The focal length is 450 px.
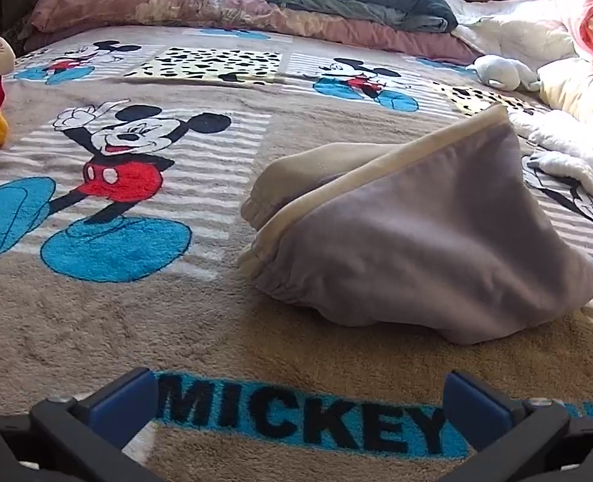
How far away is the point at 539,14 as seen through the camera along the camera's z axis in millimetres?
1123

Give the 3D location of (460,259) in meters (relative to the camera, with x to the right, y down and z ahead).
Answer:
(0.101, 0.011, 0.263)

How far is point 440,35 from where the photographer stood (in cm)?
120.7

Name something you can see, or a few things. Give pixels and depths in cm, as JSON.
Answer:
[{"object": "Mickey Mouse blanket", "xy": [61, 314], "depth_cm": 24.8}]

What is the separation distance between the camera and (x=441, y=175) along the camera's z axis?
295mm

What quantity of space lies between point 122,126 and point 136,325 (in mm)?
342

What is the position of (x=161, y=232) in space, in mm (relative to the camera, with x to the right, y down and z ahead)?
(-103, -8, 331)

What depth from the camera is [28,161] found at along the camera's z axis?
408 mm

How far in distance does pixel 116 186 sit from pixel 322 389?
0.267 m

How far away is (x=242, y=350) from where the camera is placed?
0.246 m

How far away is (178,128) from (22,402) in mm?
380

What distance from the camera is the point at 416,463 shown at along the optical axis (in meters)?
0.196

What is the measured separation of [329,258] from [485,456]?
0.182 m

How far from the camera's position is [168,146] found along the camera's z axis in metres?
0.463

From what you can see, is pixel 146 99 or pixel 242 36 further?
pixel 242 36

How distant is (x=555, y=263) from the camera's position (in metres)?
0.273

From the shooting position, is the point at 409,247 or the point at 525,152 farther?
the point at 525,152

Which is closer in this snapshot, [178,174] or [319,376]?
[319,376]
